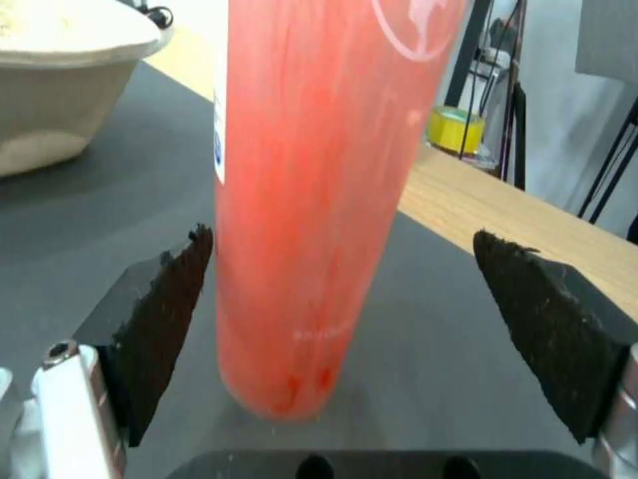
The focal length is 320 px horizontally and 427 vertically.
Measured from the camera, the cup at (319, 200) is 3.4 inches away.
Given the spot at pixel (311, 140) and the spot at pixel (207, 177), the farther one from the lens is the spot at pixel (207, 177).
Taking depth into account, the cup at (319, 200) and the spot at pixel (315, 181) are 0.2 inches apart.
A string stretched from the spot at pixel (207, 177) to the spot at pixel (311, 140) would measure 8.6 inches.
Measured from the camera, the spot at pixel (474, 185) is 16.9 inches away.
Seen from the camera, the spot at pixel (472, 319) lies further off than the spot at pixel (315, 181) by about 5.7 inches.
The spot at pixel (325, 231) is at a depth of 3.6 inches.
